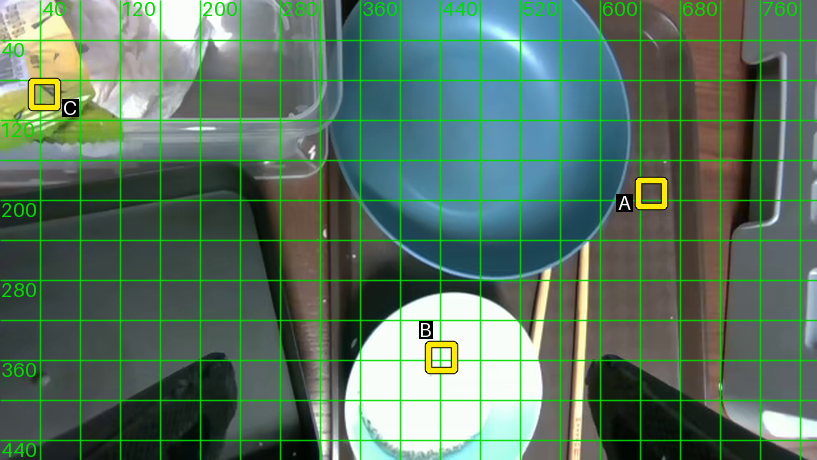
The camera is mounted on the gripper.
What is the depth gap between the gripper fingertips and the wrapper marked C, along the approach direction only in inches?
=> Approximately 2.7 inches.
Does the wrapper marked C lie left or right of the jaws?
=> Left.
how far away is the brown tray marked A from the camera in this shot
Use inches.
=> Approximately 13.5 inches.
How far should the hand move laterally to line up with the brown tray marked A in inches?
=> 7.9 inches to the right.
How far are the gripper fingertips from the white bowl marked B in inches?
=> Approximately 7.3 inches.
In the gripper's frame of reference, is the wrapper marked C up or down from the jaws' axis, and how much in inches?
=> 2.1 inches up.
